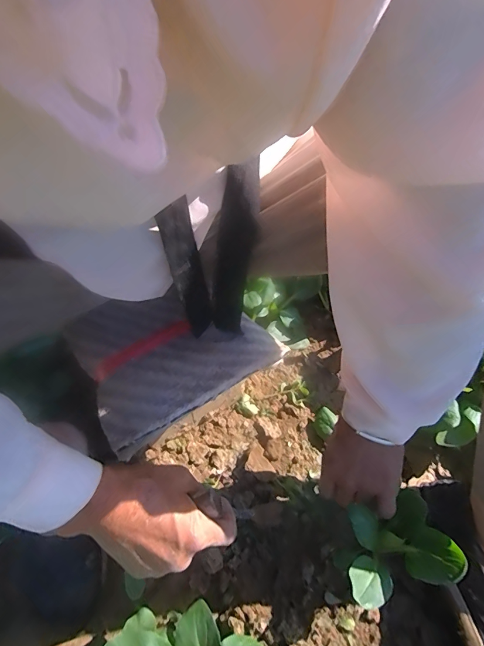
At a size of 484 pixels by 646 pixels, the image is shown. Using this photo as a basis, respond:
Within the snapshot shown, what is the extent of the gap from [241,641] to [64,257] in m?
0.38

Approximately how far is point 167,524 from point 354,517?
0.19m

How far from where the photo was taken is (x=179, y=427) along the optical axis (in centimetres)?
51.8

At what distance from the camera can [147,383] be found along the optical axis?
36.8 cm

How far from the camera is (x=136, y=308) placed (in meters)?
0.42

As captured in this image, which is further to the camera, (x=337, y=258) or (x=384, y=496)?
(x=384, y=496)

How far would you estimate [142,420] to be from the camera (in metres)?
0.35

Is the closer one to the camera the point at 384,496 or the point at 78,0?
the point at 78,0

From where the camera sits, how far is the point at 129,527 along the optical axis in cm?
27.8

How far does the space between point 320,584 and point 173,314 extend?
348 millimetres

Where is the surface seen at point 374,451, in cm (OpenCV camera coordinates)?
(13.2, 12.9, 37.2)

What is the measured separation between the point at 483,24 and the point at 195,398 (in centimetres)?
31.6

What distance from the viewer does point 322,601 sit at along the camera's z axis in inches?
16.27

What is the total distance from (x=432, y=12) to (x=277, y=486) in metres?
0.47

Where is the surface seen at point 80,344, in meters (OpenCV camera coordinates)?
(-0.178, 0.024, 0.410)

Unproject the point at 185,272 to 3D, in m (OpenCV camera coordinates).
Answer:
(-0.047, -0.042, 0.311)

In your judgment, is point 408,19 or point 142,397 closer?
point 408,19

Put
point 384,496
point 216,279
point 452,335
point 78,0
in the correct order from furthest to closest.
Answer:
point 384,496, point 216,279, point 452,335, point 78,0

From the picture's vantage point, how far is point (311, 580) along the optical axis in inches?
16.72

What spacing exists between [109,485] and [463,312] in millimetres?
266

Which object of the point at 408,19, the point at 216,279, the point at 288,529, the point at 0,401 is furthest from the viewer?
the point at 288,529

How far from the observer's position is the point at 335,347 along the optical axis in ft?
2.00

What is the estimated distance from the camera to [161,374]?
37.4 cm
